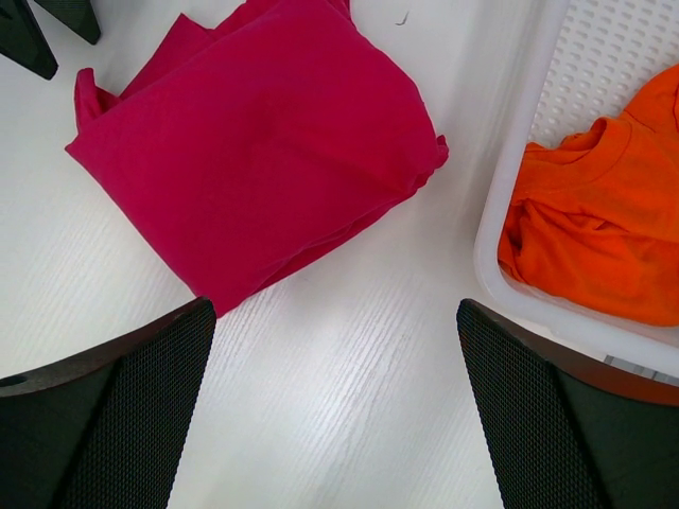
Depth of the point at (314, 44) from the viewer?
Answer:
About 11.8 in from the camera.
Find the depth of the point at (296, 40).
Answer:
Roughly 11.8 in.
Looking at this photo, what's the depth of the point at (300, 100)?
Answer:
It's roughly 11.8 in from the lens.
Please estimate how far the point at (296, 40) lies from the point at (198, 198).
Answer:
Straight line: 5.3 in.
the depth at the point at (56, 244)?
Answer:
The depth is 13.0 in.
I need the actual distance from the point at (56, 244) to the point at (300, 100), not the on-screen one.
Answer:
Estimated: 8.9 in.
